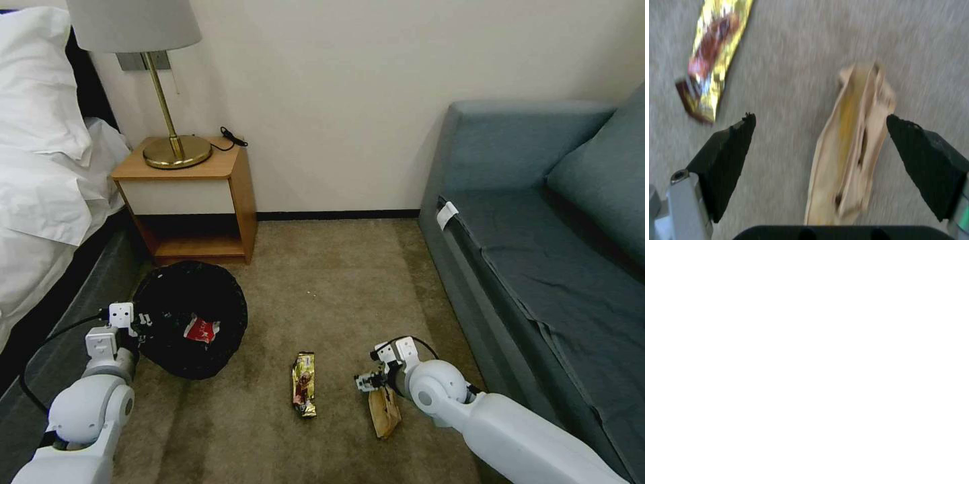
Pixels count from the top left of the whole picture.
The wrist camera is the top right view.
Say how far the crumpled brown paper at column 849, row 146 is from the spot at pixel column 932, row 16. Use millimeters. 205 mm
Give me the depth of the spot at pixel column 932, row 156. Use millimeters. 83 mm
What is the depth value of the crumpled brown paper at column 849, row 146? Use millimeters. 188 mm
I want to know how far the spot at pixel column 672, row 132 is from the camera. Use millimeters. 259 mm
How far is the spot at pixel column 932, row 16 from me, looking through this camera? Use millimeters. 244 mm
